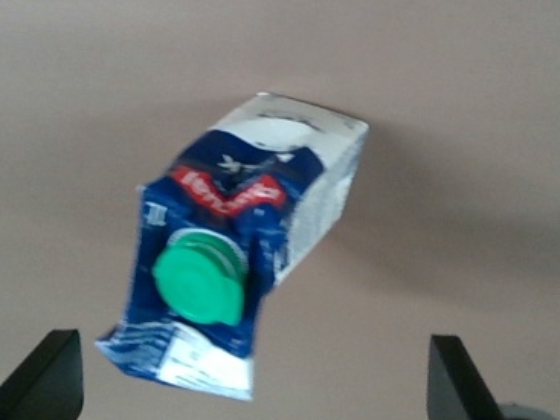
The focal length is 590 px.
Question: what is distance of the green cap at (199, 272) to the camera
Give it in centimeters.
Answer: 20.0

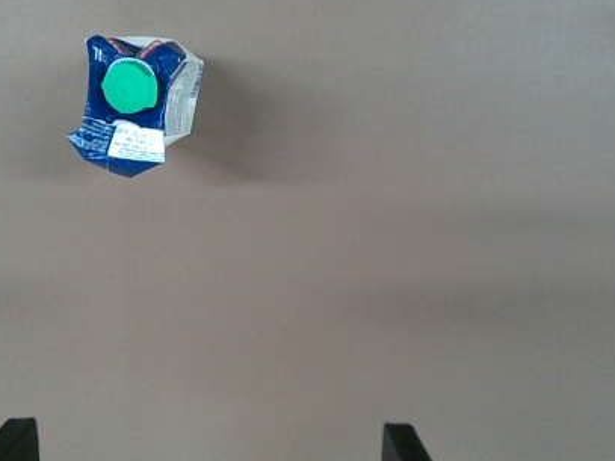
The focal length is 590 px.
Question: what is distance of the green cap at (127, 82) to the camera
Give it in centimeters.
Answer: 35.4

